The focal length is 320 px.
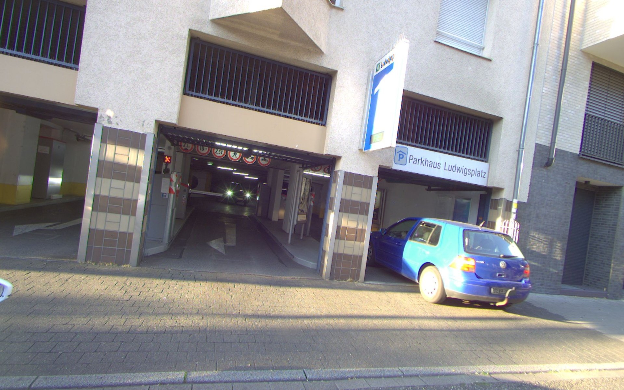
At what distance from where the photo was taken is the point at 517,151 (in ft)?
23.7

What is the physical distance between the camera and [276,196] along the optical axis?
13.4 meters

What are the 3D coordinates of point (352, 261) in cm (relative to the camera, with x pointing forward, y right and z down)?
(614, 74, 106)

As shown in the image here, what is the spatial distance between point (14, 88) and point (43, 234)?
2.92 metres

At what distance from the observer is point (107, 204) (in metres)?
4.90

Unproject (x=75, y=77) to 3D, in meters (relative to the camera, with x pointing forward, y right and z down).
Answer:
(4.83, -3.59, -1.82)

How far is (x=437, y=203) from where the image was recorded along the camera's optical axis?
9678 mm

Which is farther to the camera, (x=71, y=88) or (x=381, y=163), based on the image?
(x=381, y=163)

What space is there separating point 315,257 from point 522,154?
5121 mm

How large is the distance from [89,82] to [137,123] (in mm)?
831

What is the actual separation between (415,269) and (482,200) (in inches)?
121

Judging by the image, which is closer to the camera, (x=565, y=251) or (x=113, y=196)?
(x=113, y=196)

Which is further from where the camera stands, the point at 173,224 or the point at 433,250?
the point at 173,224

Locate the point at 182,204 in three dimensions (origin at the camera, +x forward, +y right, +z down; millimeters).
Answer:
(10119, -4136, 24)

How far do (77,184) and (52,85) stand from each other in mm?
9583

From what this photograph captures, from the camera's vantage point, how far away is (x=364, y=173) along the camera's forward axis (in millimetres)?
6159

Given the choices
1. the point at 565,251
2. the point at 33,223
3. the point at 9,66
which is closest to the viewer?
the point at 9,66

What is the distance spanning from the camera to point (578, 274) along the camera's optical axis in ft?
29.2

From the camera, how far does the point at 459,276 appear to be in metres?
5.12

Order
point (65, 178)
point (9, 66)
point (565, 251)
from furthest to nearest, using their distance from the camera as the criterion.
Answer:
point (65, 178)
point (565, 251)
point (9, 66)

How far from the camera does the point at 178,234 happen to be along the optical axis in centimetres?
839

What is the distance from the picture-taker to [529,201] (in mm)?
7443

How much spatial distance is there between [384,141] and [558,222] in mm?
5602
